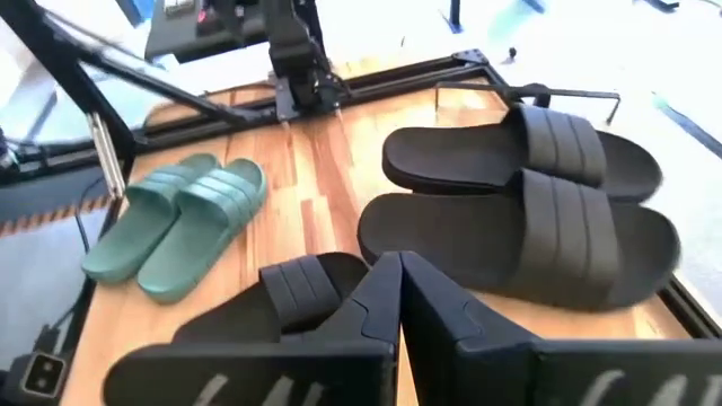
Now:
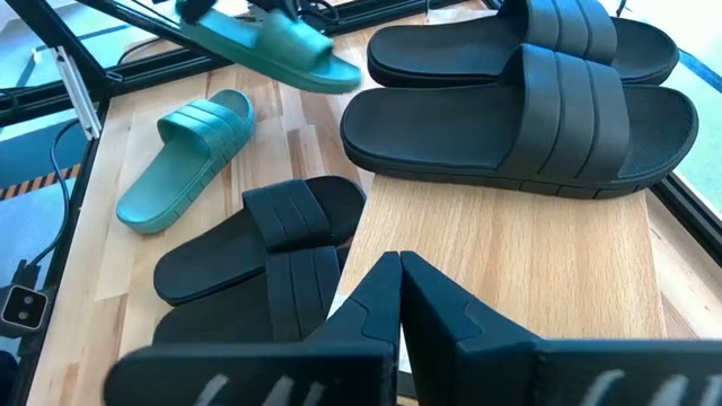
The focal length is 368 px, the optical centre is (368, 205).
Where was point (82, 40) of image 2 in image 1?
[112, 102]
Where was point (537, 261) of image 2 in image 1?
hidden
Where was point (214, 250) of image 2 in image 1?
[230, 324]
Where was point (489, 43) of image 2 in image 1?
[492, 151]
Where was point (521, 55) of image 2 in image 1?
[522, 180]
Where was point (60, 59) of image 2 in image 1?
[94, 125]
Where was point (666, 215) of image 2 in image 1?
[660, 307]
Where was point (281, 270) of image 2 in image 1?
hidden
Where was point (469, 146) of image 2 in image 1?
[475, 256]
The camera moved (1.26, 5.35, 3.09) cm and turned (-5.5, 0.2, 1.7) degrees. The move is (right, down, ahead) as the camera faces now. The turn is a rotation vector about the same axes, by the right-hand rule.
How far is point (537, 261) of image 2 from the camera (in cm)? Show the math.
Same point in image 1: hidden, so can't triangulate
Depth ≈ 24.9 cm
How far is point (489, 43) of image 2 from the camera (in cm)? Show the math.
Same point in image 1: (492, 151)
Lens distortion: small
With the camera's turn undone = (492, 151) rotated by (5.5, -0.2, -1.7) degrees = (491, 111)
Disparity in y = 111 - 43 = 68 px
Pixels from centre = 111 - 205 = -94 px
Depth = (focal length * move down - pixels from centre * move ahead) / disparity = (368 * 5.35 - (-94) * 3.09) / 68 = (1968.8 - (-290.46)) / 68 = 2259.26 / 68 = 33.2 cm
